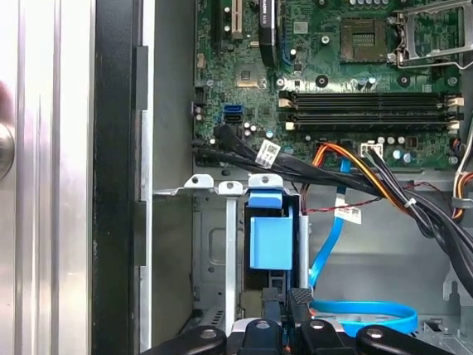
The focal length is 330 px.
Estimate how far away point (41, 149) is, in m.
0.34
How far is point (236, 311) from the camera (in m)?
0.17
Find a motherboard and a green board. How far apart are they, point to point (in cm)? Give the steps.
Motherboard: at (296, 67), depth ≈ 30.6 cm
Green board: at (310, 19), depth ≈ 30.9 cm
Difference across the image ≈ 4.8 cm
Depth difference = 30.9 - 30.6 = 0.3 cm
Straight-line distance = √(difference across the image² + depth difference²) = √(4.8² + 0.3²) = 4.8 cm
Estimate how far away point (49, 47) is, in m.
0.34
